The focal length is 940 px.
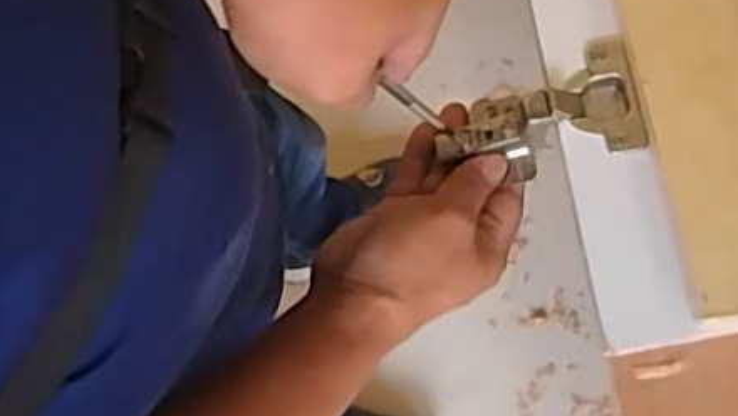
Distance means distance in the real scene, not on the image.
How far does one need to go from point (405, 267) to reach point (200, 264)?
0.395ft

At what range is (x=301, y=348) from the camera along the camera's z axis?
0.431 m

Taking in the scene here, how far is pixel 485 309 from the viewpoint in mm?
1251

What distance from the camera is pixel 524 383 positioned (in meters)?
1.218

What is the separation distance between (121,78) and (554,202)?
102.7 cm

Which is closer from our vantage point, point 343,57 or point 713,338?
point 343,57

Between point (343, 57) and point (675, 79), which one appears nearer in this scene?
point (343, 57)

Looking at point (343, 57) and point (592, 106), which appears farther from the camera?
point (592, 106)

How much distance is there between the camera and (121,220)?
12.43 inches

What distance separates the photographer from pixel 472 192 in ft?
1.581

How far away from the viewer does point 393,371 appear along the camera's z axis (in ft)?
4.115

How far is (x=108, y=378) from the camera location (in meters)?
0.336

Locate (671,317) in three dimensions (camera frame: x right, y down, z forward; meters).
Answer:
(0.144, 0.052, 0.444)

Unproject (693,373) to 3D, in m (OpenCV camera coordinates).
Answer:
(0.156, 0.079, 0.449)

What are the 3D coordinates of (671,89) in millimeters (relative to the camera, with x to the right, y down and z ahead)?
(149, -58, 447)

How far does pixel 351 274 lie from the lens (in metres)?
0.451

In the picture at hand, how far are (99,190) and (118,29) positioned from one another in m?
0.053

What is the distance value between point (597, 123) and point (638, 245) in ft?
0.213

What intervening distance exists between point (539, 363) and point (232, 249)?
2.971 feet

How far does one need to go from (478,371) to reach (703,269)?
2.736ft

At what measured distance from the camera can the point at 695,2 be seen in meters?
0.455
